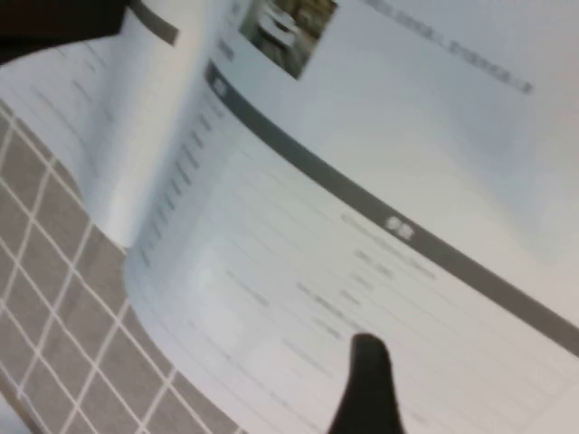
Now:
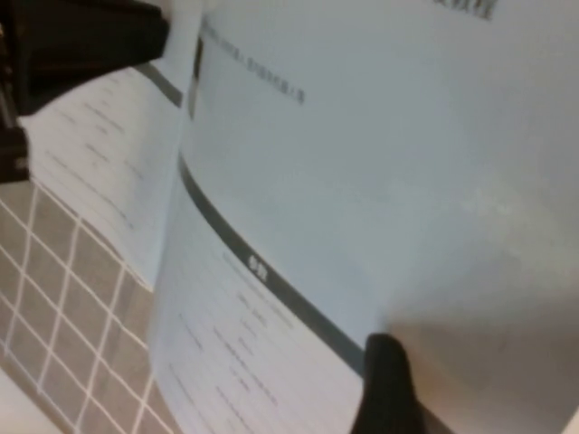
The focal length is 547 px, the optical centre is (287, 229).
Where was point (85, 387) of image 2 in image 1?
[35, 345]
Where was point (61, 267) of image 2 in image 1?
[25, 215]
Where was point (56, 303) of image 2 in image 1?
[15, 253]
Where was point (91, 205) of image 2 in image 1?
[67, 150]
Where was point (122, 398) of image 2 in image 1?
[73, 360]
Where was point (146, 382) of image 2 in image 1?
[101, 343]
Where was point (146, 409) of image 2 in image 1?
[96, 372]
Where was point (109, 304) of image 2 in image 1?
[71, 257]
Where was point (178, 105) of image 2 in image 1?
[173, 43]
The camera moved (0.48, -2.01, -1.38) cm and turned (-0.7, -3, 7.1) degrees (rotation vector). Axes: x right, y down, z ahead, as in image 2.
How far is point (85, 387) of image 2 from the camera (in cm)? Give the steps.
Same point in image 1: (35, 345)
Lens distortion: small
With the camera's turn undone = (35, 345) rotated by (0.7, 3, -7.1) degrees = (85, 363)
Shift in y = 363 - 387 = -24 px
Pixels from centre = 363 - 229 = 134 px
Depth = (focal length · move down - pixels from centre · move ahead) / shift = (547 · (-2.01) - 134 · (-1.38)) / (-24) = (-1099.47 - (-184.92)) / (-24) = -914.55 / (-24) = 38.1 cm
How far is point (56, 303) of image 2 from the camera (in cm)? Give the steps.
Same point in image 1: (15, 253)
Lens distortion: small
With the camera's turn undone = (15, 253) rotated by (0.7, 3, -7.1) degrees = (54, 277)
Shift in y = 277 - 303 = -26 px
Pixels from centre = 277 - 229 = 48 px
Depth = (focal length · move down - pixels from centre · move ahead) / shift = (547 · (-2.01) - 48 · (-1.38)) / (-26) = (-1099.47 - (-66.24)) / (-26) = -1033.23 / (-26) = 39.7 cm
